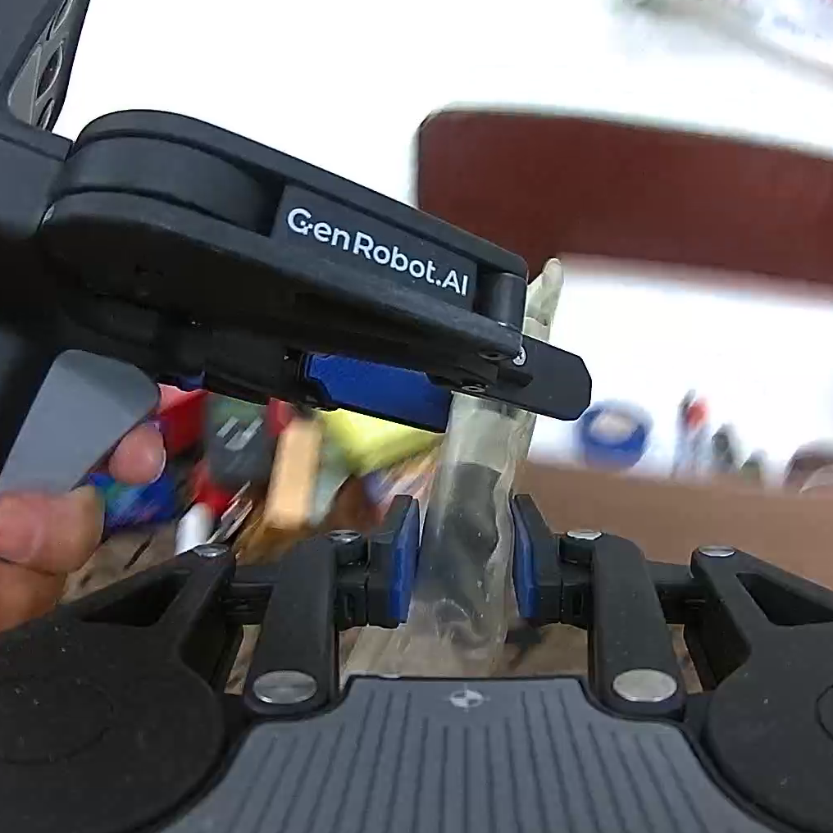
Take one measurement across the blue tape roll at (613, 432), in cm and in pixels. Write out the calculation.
Physical size ≈ 5.7 cm
Edges: (577, 429), (648, 440)
Apparent size = √((648 − 577)² + (440 − 429)²) = 72 px
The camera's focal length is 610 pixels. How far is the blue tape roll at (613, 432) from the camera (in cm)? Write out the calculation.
Depth = focal length × physical size ÷ apparent size = 610 × 5.7 ÷ 72 = 48.3 cm
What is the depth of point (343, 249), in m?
0.09
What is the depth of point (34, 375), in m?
0.10
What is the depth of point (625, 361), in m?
0.53
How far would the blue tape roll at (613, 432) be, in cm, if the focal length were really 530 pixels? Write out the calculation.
Depth = focal length × physical size ÷ apparent size = 530 × 5.7 ÷ 72 = 42.0 cm
